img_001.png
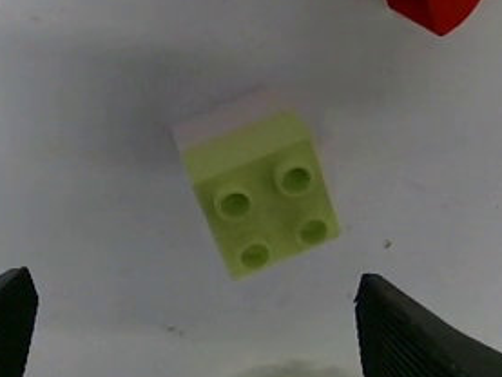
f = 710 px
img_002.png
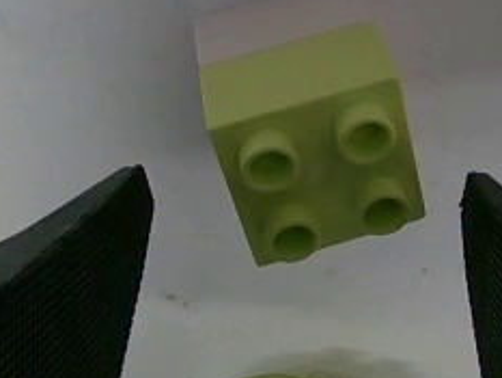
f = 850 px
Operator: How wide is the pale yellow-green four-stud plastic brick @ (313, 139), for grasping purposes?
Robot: Maybe 3.0 cm.
